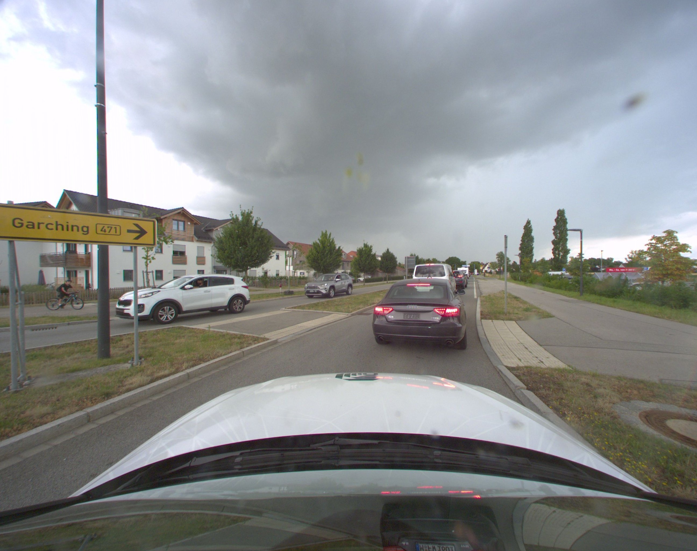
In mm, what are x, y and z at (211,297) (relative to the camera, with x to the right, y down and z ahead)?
(-5396, 876, 9923)

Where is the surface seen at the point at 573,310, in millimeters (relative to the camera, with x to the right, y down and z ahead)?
(8165, 1335, 9656)

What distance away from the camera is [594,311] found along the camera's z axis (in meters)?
9.48

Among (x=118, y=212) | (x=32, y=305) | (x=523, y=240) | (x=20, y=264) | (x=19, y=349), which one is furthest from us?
(x=523, y=240)

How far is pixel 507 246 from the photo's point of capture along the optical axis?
869 cm

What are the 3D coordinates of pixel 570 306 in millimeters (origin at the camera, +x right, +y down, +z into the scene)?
(9155, 1347, 11005)

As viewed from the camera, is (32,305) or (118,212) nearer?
(32,305)

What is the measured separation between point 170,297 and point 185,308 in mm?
624

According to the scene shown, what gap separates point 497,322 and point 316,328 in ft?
17.2

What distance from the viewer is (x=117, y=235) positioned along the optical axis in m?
4.03

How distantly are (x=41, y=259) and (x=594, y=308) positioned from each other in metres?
48.5

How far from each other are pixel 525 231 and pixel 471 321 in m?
76.8

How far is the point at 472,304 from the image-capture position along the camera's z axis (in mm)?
11979

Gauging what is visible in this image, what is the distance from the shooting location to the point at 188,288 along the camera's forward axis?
915 centimetres

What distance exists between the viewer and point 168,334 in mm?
6616

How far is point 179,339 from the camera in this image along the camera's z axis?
612cm

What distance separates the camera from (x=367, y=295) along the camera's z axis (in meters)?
17.3

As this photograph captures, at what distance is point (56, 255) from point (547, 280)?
58972 mm

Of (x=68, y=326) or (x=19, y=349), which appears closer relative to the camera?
(x=19, y=349)

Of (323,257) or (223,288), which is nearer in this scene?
(223,288)

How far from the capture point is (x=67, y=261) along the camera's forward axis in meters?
23.3

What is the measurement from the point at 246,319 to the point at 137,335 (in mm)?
3131

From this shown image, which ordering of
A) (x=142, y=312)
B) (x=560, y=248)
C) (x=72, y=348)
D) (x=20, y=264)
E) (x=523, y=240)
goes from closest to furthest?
1. (x=72, y=348)
2. (x=142, y=312)
3. (x=20, y=264)
4. (x=560, y=248)
5. (x=523, y=240)
